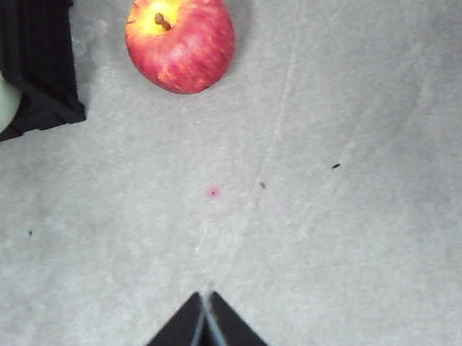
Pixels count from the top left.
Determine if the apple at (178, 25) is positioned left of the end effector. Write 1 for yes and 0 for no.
1

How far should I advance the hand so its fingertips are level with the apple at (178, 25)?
It's 7.4 inches.

